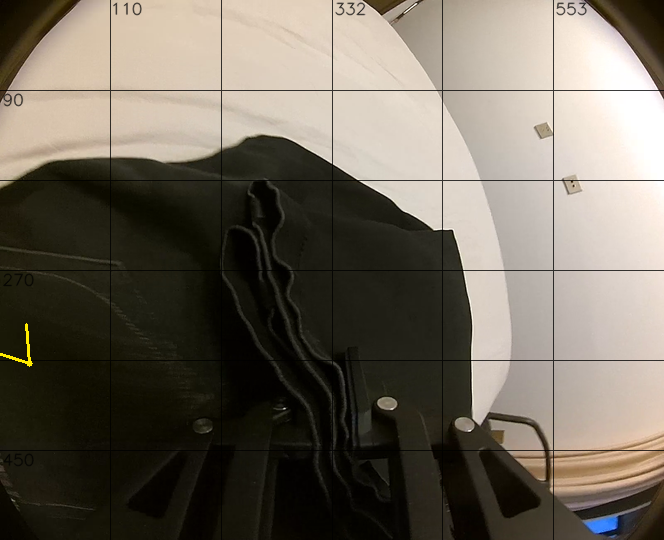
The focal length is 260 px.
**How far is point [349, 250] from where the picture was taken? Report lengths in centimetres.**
Depth: 14.6 centimeters.

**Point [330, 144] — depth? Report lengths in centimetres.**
It's 17.3 centimeters away.

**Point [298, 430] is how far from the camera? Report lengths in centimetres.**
Somewhere near 7.4 centimeters.

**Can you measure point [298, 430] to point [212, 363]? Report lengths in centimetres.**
Best guess: 4.3 centimeters.

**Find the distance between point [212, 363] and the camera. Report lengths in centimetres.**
Approximately 9.1 centimeters.

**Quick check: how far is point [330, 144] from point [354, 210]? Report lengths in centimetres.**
The distance is about 5.9 centimeters.

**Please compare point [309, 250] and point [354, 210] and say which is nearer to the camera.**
Point [309, 250] is the nearer one.

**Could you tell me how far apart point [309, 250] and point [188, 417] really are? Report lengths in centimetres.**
I get 9.6 centimeters.

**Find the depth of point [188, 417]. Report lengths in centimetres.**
7.9 centimeters or so.

